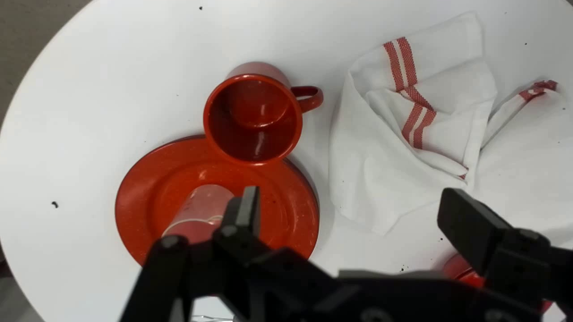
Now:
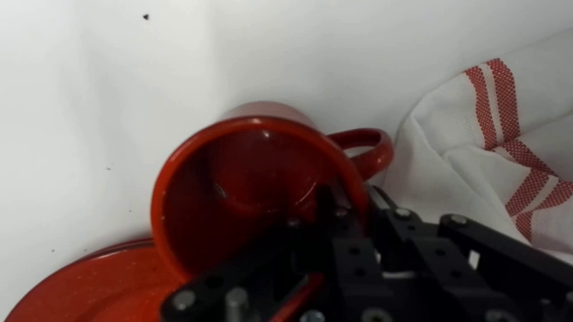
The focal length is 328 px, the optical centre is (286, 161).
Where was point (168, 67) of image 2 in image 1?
[212, 37]
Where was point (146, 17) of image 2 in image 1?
[200, 8]
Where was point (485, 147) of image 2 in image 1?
[396, 90]
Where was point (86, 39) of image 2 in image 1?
[165, 19]
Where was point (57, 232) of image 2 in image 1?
[147, 132]
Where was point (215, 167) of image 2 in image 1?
[238, 96]
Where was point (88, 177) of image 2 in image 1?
[165, 100]
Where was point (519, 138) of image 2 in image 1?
[415, 85]
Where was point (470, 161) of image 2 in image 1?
[382, 98]
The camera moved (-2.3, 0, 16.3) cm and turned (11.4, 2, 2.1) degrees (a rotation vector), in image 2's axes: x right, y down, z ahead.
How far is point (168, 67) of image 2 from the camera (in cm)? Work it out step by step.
Match in image 1: (212, 37)
Lens distortion: small
With the camera's turn undone = (212, 37) rotated by (-11.4, -2, -2.1) degrees = (201, 109)
Parallax in y = 109 - 67 = 42 px
Pixels from centre = 109 - 161 = -52 px
Depth = (focal length * move down - pixels from centre * move ahead) / parallax = (328 * 0 - (-52) * 16.3) / 42 = (0 - (-847.6)) / 42 = 847.6 / 42 = 20.2 cm
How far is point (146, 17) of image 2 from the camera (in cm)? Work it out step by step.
Match in image 1: (200, 8)
Lens distortion: small
With the camera's turn undone = (200, 8) rotated by (-11.4, -2, -2.1) degrees = (190, 84)
Parallax in y = 84 - 17 = 67 px
Pixels from centre = 84 - 161 = -77 px
Depth = (focal length * move down - pixels from centre * move ahead) / parallax = (328 * 0 - (-77) * 16.3) / 67 = (0 - (-1255.1)) / 67 = 1255.1 / 67 = 18.7 cm
